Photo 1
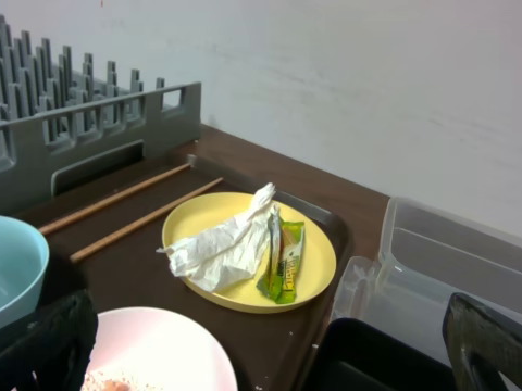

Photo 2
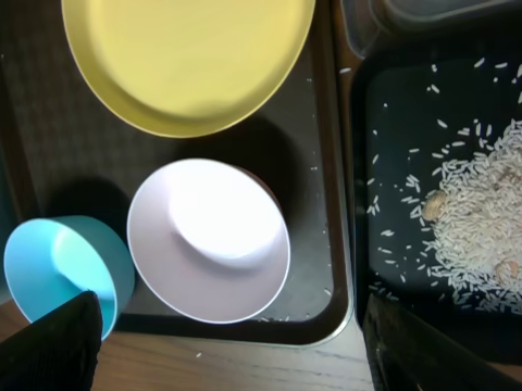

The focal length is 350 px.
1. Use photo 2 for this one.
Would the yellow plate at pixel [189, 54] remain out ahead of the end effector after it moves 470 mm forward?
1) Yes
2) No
2
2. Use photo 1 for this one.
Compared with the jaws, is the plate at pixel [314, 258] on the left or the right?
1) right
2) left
1
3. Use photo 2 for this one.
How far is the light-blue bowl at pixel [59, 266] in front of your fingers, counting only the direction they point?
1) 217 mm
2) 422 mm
1
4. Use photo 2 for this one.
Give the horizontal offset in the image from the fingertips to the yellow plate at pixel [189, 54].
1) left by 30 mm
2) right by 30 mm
1
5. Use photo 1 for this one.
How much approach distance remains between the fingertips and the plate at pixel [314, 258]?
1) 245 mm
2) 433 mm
1
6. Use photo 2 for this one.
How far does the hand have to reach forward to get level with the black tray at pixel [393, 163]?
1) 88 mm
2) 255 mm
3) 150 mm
3
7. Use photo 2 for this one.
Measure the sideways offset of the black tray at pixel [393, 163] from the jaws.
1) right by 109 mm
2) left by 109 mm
1
